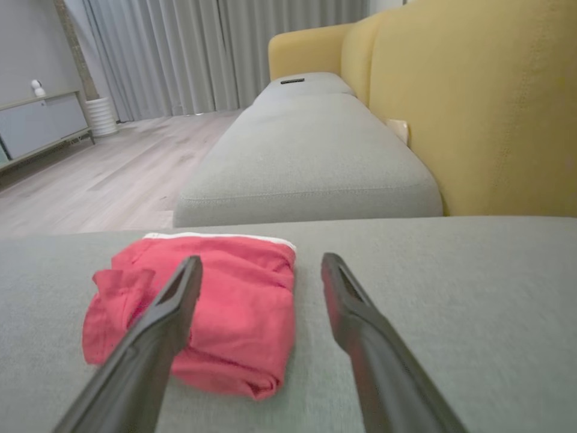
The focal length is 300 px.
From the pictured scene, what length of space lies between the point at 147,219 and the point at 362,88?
1.216m

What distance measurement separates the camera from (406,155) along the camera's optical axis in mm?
693

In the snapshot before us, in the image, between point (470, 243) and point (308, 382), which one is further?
point (470, 243)

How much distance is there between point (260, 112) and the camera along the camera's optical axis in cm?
115.8

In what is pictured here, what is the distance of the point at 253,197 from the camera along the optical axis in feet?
1.971

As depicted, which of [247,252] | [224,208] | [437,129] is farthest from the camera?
[437,129]

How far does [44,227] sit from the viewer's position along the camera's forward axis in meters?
1.293

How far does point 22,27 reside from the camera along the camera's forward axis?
2388 mm

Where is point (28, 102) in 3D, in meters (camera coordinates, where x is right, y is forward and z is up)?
(-1.945, 2.058, 0.866)

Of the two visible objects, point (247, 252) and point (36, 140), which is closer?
point (247, 252)

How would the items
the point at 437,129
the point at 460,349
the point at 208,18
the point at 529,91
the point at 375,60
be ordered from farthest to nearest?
the point at 208,18 > the point at 375,60 > the point at 437,129 > the point at 529,91 > the point at 460,349

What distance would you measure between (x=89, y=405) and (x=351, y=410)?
17.3 centimetres

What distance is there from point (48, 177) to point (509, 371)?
8.610 feet

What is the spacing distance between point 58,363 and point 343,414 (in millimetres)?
227

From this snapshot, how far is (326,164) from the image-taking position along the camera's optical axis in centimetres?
64.7

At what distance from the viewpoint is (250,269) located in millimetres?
243

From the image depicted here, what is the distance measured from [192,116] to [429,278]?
147.57 inches

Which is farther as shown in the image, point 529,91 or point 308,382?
point 529,91

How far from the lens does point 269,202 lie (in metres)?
0.596

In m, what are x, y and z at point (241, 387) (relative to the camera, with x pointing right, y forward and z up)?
(-0.030, 0.178, -0.109)

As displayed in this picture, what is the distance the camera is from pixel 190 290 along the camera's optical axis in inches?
3.51

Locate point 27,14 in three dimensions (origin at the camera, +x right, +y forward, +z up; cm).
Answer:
(-230.8, 244.7, 181.2)

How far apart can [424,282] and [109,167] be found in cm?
230.3
